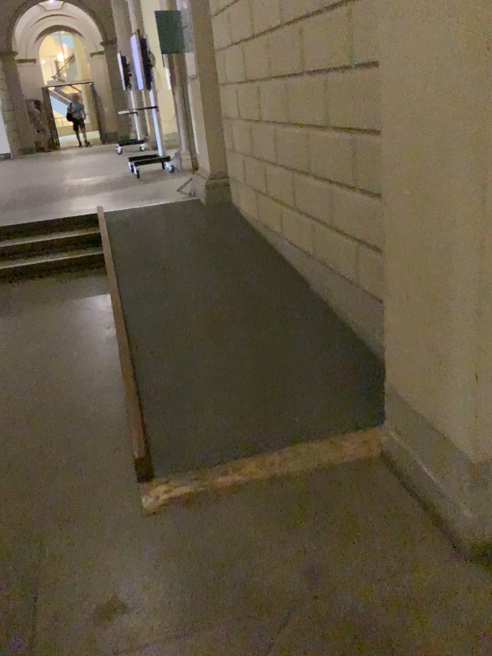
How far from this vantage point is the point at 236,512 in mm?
2192

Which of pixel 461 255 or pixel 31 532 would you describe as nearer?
pixel 461 255

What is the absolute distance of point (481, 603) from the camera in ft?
5.67

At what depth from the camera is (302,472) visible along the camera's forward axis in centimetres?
236

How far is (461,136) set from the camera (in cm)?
151

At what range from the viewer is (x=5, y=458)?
267 cm

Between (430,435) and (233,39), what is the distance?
3831 millimetres

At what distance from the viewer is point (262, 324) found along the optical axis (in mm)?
3501

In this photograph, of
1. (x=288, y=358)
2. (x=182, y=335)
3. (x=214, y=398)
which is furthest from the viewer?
(x=182, y=335)

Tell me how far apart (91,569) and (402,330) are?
4.25 ft

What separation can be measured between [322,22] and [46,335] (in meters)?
2.56

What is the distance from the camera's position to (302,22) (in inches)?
125

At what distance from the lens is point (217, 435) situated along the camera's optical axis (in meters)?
2.62

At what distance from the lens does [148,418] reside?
2754 mm

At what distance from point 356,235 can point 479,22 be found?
174cm

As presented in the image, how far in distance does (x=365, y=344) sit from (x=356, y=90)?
125cm

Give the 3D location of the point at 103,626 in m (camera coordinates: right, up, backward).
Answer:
(-0.42, -0.87, -1.78)

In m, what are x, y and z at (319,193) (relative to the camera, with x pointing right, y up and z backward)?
(0.43, 0.78, -3.48)

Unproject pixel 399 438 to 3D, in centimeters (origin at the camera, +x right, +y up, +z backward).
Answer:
(56, -40, -223)

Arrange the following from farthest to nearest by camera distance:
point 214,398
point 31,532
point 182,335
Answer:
point 182,335 → point 214,398 → point 31,532

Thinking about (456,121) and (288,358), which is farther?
(288,358)

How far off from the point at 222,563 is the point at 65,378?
5.82ft

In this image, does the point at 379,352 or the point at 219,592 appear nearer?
the point at 219,592
